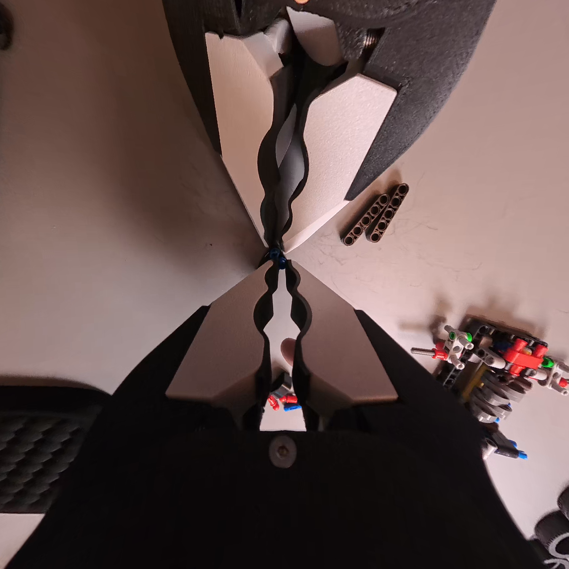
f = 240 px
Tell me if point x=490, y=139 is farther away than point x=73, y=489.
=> Yes.
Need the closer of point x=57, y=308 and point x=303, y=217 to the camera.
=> Point x=303, y=217.
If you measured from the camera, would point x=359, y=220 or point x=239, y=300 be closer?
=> Point x=239, y=300.
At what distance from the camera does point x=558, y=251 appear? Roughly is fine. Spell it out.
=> Six inches.
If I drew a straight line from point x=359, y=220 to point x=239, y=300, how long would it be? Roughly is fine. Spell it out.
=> Four inches.
